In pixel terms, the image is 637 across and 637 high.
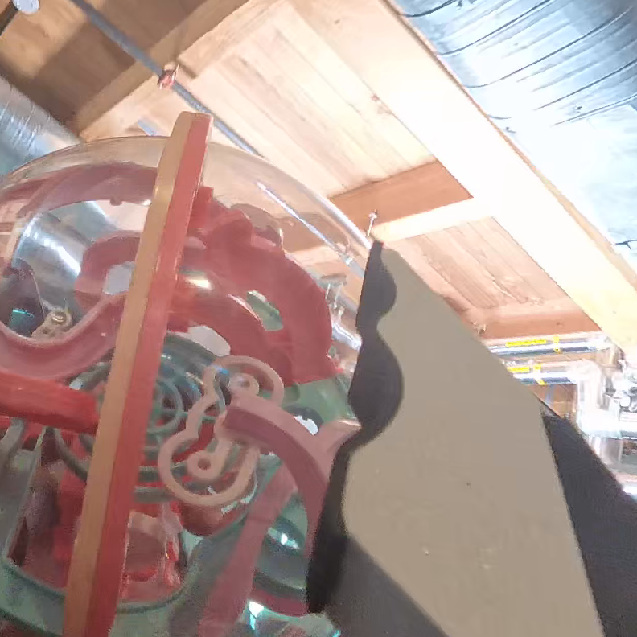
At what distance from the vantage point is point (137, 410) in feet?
0.347

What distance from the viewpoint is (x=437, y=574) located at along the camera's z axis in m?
0.073

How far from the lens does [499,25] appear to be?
151.5cm

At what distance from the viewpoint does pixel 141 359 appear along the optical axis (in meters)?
0.108

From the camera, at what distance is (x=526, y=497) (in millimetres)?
86

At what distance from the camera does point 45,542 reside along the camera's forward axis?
0.117m

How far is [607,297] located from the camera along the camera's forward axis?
2.855m

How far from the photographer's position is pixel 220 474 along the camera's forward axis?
0.128 m

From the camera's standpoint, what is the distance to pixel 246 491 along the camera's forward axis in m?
0.131
